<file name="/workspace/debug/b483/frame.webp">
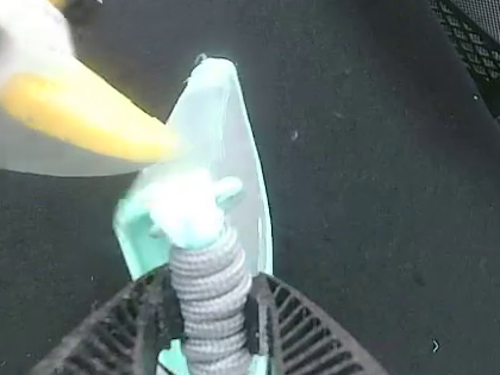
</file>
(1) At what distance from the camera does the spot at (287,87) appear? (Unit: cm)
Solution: 41.8
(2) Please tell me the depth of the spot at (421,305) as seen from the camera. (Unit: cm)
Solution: 39.9
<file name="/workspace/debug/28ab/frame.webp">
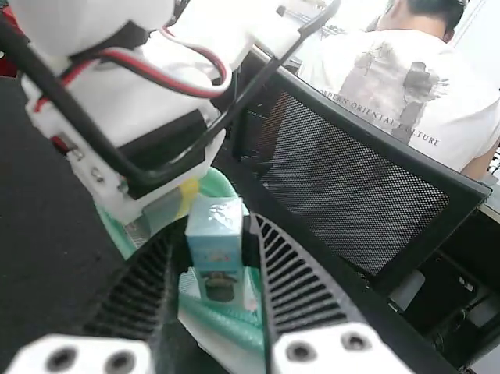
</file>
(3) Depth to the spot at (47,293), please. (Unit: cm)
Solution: 27.2
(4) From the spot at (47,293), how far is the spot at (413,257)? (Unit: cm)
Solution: 50.0
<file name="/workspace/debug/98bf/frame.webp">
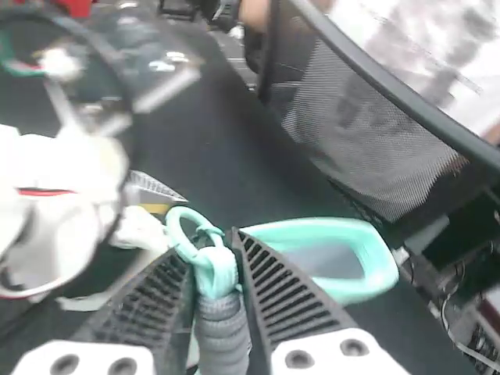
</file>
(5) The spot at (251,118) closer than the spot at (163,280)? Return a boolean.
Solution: False
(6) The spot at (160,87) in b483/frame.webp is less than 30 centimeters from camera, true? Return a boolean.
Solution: False
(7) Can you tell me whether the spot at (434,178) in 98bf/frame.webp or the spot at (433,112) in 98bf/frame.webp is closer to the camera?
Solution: spot at (433,112) in 98bf/frame.webp
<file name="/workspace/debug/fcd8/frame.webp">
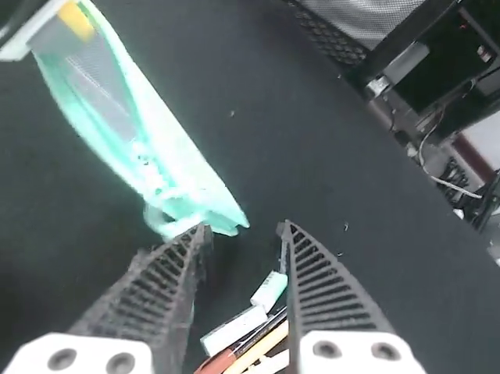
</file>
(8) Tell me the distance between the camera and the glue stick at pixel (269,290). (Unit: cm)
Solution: 34.4
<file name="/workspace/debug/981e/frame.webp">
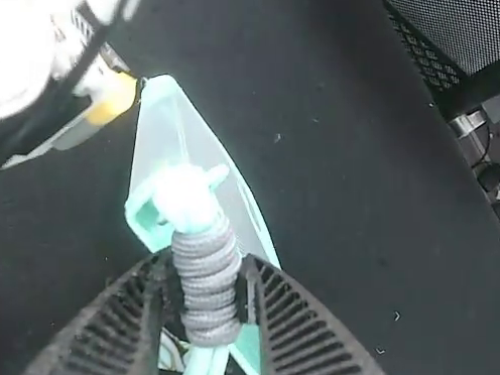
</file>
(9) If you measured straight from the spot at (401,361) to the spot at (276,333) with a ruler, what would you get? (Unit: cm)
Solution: 33.0
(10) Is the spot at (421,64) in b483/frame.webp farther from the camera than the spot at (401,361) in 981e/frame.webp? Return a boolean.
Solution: True
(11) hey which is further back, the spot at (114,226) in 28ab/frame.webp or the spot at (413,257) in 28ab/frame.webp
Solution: spot at (413,257) in 28ab/frame.webp
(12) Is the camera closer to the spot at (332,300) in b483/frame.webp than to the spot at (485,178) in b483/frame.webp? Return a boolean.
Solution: True
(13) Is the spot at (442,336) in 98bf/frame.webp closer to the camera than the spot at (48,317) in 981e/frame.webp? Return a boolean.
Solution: False
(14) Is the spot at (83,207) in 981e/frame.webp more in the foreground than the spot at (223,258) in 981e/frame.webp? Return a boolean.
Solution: False
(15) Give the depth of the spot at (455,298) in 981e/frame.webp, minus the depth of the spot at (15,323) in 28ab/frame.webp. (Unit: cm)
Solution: 17.9
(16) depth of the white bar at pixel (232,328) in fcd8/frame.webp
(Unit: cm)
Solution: 31.7
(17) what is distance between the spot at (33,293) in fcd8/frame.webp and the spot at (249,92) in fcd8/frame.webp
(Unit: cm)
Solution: 30.1
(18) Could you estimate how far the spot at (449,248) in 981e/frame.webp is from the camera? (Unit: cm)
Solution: 43.9
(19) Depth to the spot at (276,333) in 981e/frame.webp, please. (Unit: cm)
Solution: 10.0
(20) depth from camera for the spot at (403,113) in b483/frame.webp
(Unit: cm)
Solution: 45.1
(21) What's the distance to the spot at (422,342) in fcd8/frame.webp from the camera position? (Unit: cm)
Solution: 37.8
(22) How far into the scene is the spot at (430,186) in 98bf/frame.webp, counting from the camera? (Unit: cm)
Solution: 52.3
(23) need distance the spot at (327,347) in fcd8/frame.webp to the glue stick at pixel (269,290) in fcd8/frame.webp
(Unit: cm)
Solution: 27.3
